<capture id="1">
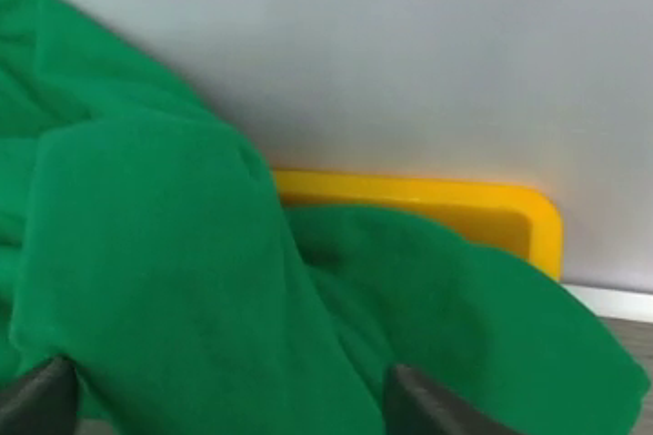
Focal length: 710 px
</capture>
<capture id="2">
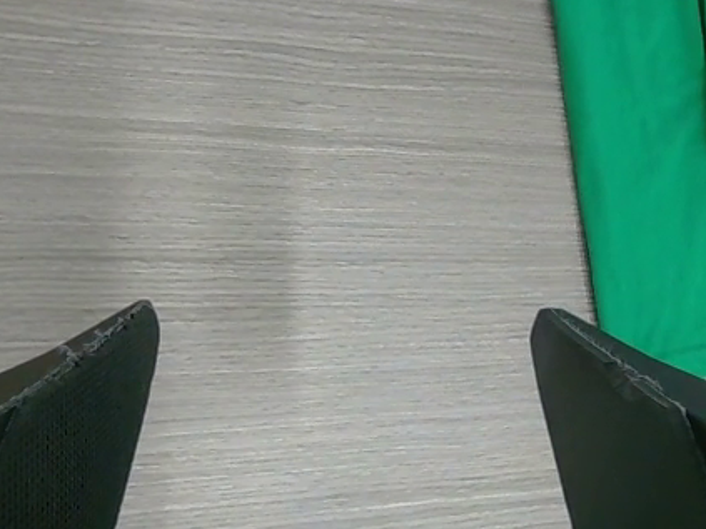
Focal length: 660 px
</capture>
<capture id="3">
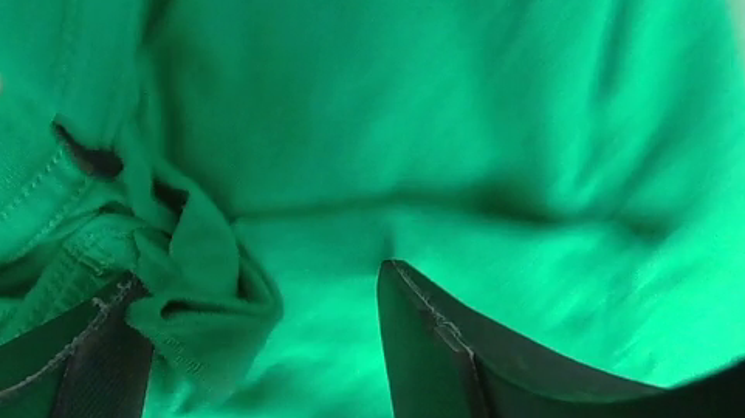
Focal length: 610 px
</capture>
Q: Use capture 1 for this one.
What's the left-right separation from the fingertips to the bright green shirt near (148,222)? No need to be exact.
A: Around 0.02 m to the left.
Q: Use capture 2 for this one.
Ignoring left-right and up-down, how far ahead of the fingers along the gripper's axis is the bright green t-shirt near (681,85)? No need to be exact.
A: 0.26 m along the approach axis.
